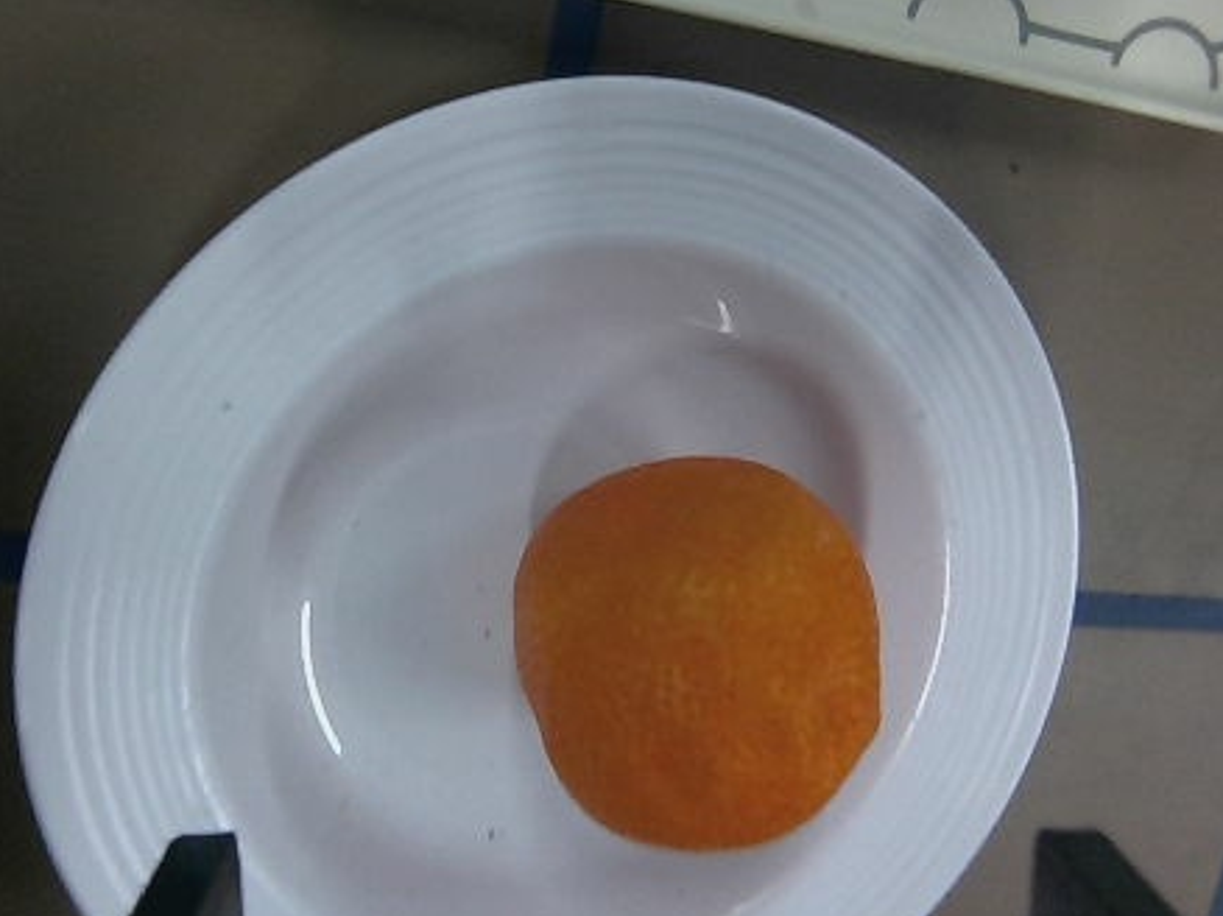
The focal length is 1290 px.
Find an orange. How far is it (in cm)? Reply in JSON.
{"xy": [699, 674], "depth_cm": 23.7}
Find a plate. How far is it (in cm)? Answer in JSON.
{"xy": [526, 291], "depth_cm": 26.0}
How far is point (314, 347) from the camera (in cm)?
24.7
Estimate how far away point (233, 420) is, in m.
0.24
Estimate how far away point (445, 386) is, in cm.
27.1
